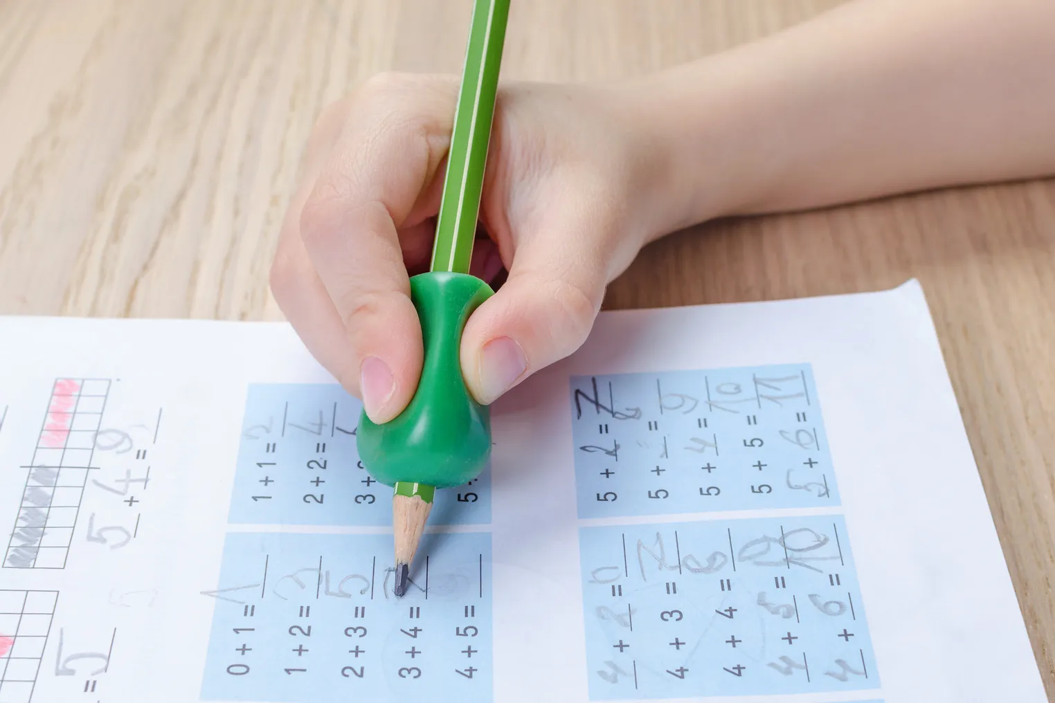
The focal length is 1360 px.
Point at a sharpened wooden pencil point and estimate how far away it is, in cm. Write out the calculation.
Pixel: (408, 527)
Endpoints: (399, 594), (415, 484)
Size in pixels = sqrt((415 - 399)^2 + (594 - 484)^2) = 111 px
Actual size ≈ 2.0 cm
Distance = focal length * actual size / size in pixels = 1360 * 2.0 / 111 = 24.5 cm
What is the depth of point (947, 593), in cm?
25.6
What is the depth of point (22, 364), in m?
0.286
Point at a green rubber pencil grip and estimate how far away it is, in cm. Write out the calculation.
Pixel: (437, 400)
Endpoints: (420, 483), (456, 274)
Size in pixels = sqrt((456 - 420)^2 + (483 - 274)^2) = 212 px
Actual size ≈ 3.8 cm
Distance = focal length * actual size / size in pixels = 1360 * 3.8 / 212 = 24.4 cm
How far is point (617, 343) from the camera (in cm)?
29.2
